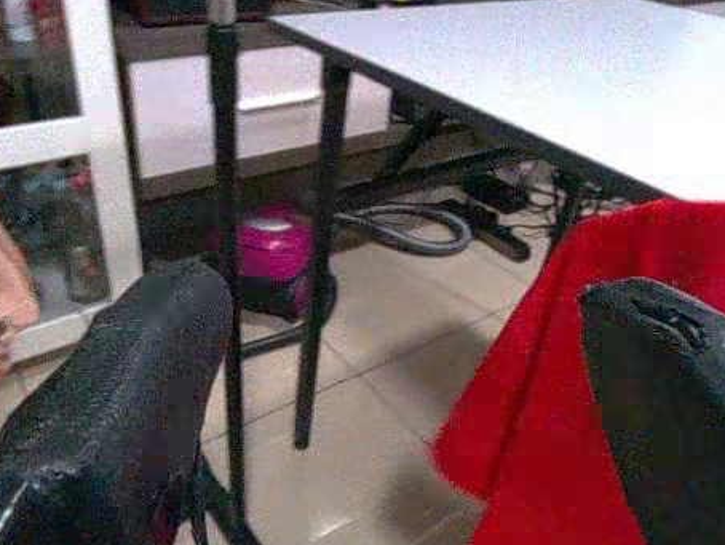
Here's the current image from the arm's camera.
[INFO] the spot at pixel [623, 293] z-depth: 9.1 centimetres
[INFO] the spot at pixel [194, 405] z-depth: 8.2 centimetres
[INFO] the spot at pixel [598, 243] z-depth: 38.0 centimetres
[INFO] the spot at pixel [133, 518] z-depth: 6.5 centimetres
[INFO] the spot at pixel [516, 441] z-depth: 45.2 centimetres
